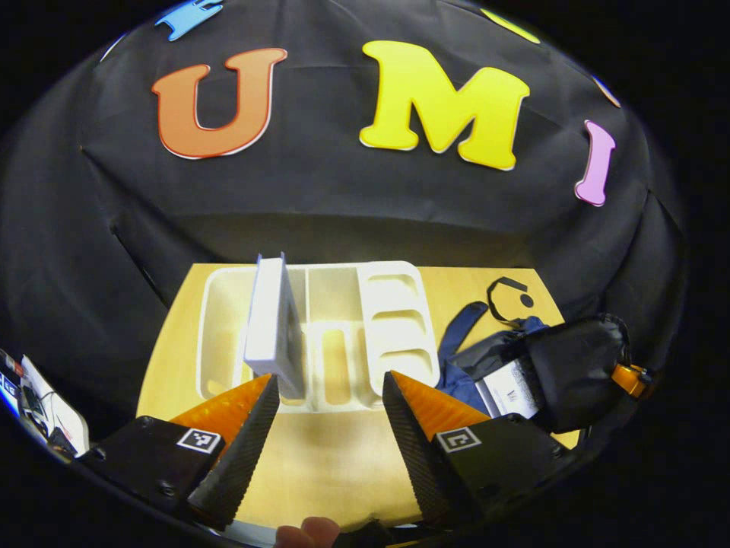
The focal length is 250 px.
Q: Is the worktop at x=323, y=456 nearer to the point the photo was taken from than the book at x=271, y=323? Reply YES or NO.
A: NO
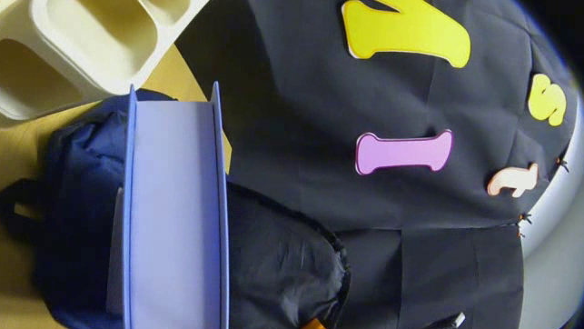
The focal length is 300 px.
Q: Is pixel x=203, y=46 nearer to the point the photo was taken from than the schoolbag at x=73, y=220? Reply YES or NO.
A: NO
